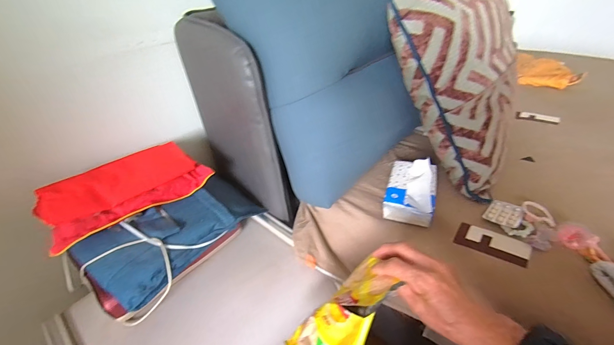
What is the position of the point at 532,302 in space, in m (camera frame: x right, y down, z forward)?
(0.354, 0.205, 0.449)

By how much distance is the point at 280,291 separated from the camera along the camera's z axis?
1.864ft

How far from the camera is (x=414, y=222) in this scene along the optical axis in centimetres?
55.2

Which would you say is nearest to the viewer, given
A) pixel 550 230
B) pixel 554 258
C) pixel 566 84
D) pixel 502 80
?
pixel 554 258

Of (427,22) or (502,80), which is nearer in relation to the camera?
(427,22)

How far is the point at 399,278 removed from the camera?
13.72 inches

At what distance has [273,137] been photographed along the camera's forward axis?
22.96 inches

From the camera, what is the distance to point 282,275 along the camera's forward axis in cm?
58.8

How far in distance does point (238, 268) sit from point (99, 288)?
24.1 cm

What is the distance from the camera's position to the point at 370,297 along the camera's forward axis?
0.36m

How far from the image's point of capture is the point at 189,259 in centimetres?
53.8

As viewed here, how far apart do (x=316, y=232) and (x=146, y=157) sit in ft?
1.27

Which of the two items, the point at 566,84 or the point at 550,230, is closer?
the point at 550,230

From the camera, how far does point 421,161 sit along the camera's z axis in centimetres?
61.2

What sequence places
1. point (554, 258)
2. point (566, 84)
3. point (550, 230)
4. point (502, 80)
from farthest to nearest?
point (566, 84) → point (502, 80) → point (550, 230) → point (554, 258)

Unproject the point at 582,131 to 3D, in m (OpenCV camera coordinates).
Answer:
(0.907, -0.135, 0.942)

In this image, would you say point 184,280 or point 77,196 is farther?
point 184,280

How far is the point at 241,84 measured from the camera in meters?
0.54

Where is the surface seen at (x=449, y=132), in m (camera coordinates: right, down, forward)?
(0.283, -0.079, 0.567)

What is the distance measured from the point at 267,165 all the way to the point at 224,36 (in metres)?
0.26

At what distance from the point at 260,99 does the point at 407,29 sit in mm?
289

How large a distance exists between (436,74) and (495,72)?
148 millimetres

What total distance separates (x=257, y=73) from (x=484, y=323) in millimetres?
486
